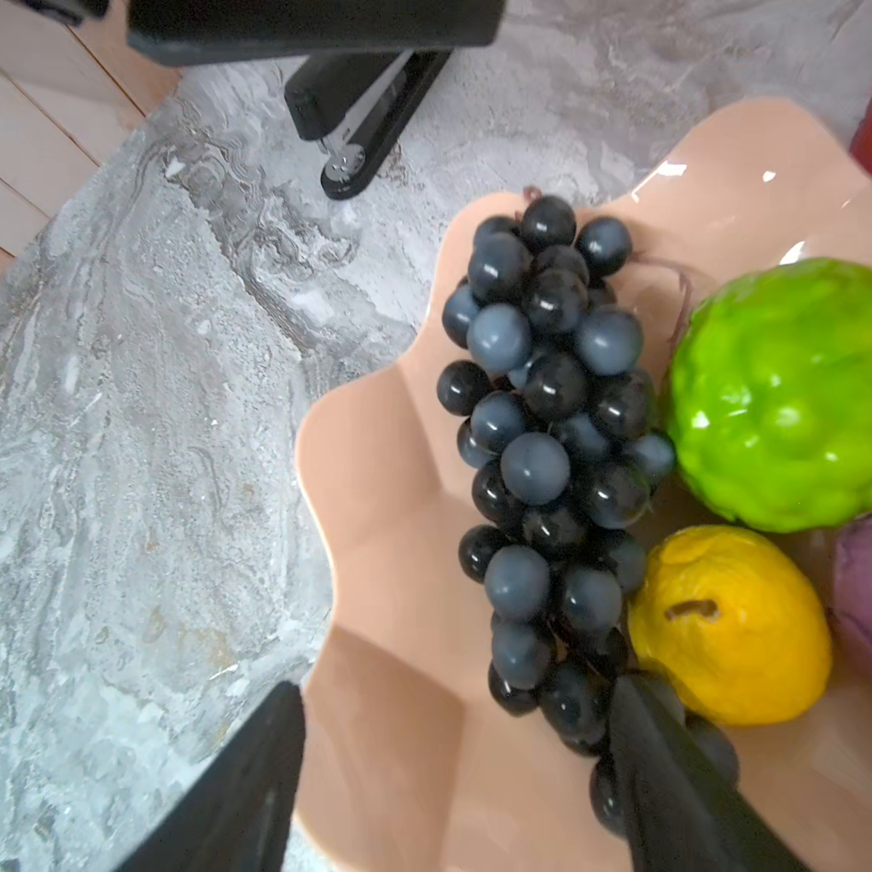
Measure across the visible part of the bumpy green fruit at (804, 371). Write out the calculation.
Real size: about 6.3 cm
Opposite edges: (776, 267), (846, 522)
Size in pixels = sqrt((846 - 776)^2 + (522 - 267)^2) = 264 px
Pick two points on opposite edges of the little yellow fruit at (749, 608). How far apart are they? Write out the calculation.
Real size: about 4.3 cm
Opposite edges: (676, 692), (791, 561)
Size in pixels = sqrt((791 - 676)^2 + (692 - 561)^2) = 174 px
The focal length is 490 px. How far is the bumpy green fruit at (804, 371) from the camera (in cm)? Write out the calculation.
Depth = focal length * real size / size in pixels = 490 * 6.3 / 264 = 11.7 cm
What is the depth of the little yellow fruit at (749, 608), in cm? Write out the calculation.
Depth = focal length * real size / size in pixels = 490 * 4.3 / 174 = 12.1 cm
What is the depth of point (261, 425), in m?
0.266
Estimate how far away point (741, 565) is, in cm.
12.3
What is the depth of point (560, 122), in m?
0.278
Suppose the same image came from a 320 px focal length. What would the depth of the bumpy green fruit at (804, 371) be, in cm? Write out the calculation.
Depth = focal length * real size / size in pixels = 320 * 6.3 / 264 = 7.6 cm
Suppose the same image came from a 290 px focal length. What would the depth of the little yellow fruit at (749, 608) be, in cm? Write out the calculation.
Depth = focal length * real size / size in pixels = 290 * 4.3 / 174 = 7.2 cm
